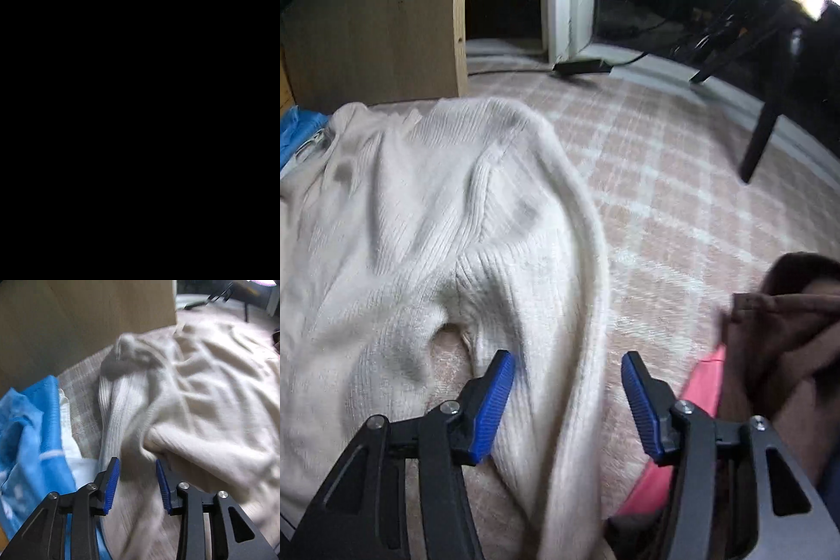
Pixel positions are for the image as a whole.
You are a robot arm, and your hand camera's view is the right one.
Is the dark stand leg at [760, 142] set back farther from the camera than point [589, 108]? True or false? false
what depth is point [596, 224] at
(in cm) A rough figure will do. 16 centimetres
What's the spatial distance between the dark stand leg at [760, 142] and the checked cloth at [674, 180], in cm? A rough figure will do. 10 centimetres
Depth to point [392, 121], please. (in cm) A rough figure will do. 22 centimetres
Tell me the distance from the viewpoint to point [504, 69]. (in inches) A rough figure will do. 10 inches
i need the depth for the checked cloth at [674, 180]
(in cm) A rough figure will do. 18 centimetres
